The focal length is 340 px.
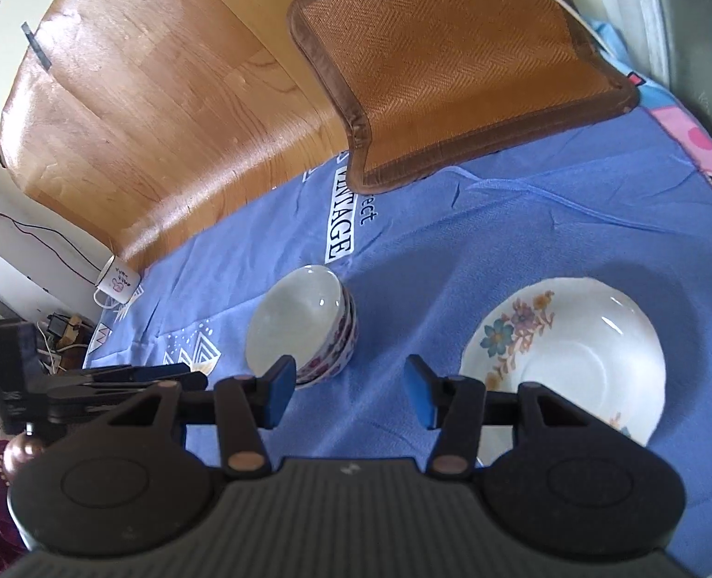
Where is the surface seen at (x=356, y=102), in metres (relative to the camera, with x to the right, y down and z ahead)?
(0.002, -0.258, 0.430)

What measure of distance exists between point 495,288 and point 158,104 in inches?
22.34

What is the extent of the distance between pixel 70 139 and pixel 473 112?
0.72 m

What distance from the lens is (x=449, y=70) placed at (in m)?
0.37

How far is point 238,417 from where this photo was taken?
7.4 cm

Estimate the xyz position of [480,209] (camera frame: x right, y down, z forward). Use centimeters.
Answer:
(10.0, -6.3, 26.0)

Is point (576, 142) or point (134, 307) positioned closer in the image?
point (576, 142)

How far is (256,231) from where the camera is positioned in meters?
0.47

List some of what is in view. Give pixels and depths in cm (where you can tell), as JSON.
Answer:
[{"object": "blue cloth", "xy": [496, 225], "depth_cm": 24.6}, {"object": "white mug", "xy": [118, 285], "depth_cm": 63.1}, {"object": "brown woven mat", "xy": [450, 77], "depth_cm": 38.1}, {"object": "pink cloth", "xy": [695, 142]}, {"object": "wooden board", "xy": [150, 123], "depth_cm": 47.2}]

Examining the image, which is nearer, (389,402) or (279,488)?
(279,488)

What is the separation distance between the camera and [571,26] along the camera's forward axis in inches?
11.11

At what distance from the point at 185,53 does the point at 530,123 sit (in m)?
0.48

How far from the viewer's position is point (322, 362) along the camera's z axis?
0.22 metres

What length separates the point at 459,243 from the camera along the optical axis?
0.26m

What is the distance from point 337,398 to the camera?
251 millimetres

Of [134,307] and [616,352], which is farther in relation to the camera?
[134,307]

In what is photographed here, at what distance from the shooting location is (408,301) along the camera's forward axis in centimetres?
25.9

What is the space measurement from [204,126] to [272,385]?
1.771 feet
